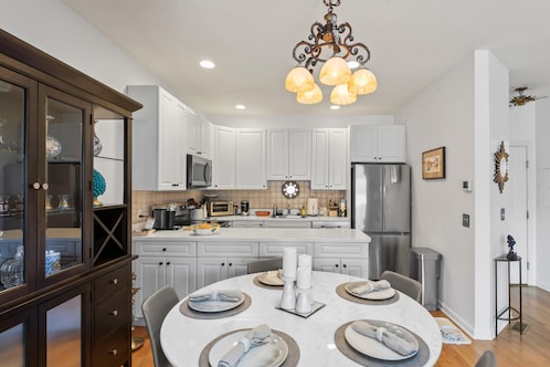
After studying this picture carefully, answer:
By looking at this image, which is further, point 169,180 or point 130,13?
point 169,180

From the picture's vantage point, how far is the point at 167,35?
2.50m

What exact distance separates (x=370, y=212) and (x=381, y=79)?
179 cm

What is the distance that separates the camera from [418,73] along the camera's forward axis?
3124 mm

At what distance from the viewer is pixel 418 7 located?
6.39 feet

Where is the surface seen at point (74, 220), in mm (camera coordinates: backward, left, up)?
(-1810, 1147, -212)

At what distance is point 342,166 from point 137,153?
3063 millimetres

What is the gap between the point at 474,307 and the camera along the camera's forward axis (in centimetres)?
261

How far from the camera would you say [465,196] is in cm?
275

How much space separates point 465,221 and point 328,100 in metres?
2.39

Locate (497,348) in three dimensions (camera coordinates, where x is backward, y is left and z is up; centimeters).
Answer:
(-244, -190, -141)

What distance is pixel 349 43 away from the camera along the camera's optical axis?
2569mm

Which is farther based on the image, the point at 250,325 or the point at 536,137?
the point at 536,137

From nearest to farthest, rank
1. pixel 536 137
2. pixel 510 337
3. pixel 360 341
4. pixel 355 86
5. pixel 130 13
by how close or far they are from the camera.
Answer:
1. pixel 360 341
2. pixel 355 86
3. pixel 130 13
4. pixel 510 337
5. pixel 536 137

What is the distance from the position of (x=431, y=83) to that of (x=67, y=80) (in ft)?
11.5

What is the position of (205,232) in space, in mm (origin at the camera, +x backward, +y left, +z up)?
(-3018, 672, -485)

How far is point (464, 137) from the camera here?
2.74 m

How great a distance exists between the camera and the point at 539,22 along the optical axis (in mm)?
2078

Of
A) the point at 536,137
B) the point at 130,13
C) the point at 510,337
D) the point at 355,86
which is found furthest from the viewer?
the point at 536,137

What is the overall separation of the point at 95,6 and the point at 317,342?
8.20 feet

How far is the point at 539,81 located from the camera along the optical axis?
3.22m

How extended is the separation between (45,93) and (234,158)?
3.53 m
